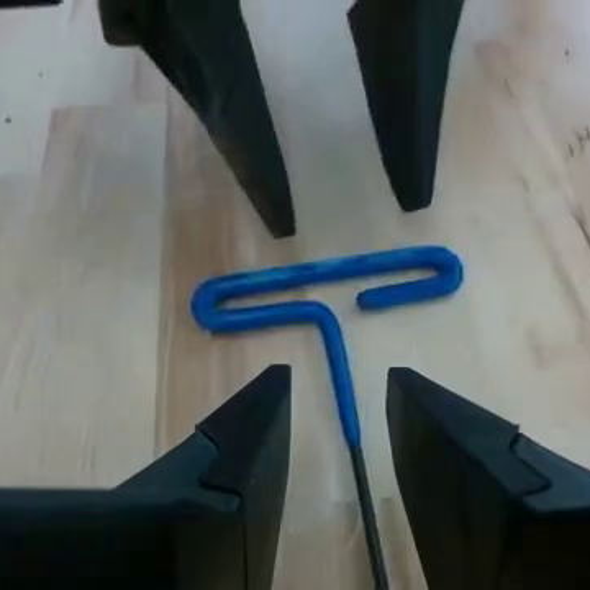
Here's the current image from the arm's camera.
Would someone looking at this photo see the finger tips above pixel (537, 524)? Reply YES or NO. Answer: YES
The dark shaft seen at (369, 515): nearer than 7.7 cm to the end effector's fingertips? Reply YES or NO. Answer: YES
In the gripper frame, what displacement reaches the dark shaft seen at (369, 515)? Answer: right: 0.9 cm, down: 3.7 cm and forward: 0.5 cm
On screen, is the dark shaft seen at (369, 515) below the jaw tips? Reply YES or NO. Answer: YES
